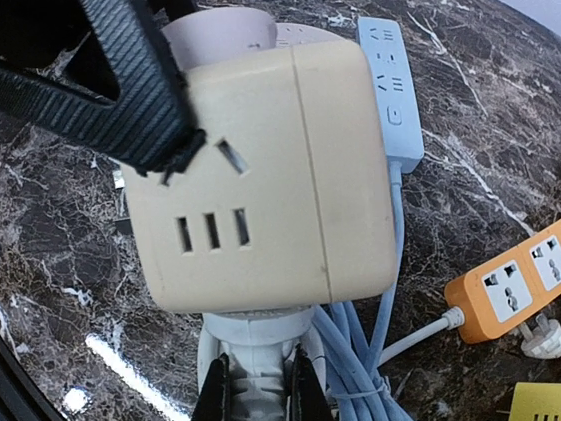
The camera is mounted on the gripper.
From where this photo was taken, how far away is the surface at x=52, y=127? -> The camera is 5.9 cm from the surface at x=52, y=127.
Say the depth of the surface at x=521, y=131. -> 27.7 cm from the camera.
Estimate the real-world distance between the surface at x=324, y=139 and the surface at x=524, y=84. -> Looks like 38.5 cm.
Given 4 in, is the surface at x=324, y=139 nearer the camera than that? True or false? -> true
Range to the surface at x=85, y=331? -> Close to 21.4 cm.
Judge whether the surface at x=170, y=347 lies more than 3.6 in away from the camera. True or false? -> true
